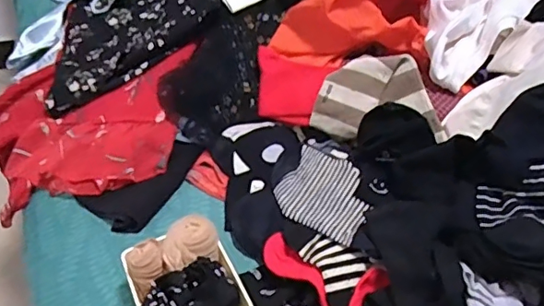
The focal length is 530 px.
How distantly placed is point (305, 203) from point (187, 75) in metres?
0.234

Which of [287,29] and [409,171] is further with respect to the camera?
[287,29]

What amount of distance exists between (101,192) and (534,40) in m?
0.525

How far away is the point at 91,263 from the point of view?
0.571 m

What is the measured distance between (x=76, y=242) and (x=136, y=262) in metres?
0.163

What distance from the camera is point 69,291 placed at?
558 millimetres

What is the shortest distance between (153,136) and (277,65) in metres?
0.179

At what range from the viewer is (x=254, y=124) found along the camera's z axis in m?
0.682

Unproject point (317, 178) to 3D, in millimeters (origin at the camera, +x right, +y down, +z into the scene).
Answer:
(50, 28, 583)

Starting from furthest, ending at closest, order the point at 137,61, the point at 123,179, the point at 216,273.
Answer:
1. the point at 137,61
2. the point at 123,179
3. the point at 216,273

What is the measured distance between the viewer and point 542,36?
0.581 m

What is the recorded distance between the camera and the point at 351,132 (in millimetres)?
599

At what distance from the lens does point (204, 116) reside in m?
0.674

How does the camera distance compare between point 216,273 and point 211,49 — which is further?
point 211,49

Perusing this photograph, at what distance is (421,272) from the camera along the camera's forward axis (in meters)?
0.475

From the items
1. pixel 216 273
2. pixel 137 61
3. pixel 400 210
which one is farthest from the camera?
pixel 137 61

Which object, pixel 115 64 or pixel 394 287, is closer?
pixel 394 287

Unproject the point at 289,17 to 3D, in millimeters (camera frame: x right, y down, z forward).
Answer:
(22, -177, 695)

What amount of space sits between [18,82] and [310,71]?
1.374ft

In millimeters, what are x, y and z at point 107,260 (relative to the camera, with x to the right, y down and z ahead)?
(-175, 114, 565)

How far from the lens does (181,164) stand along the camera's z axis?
649 millimetres

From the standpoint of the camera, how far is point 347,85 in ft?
1.989

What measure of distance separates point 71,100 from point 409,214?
0.451 metres
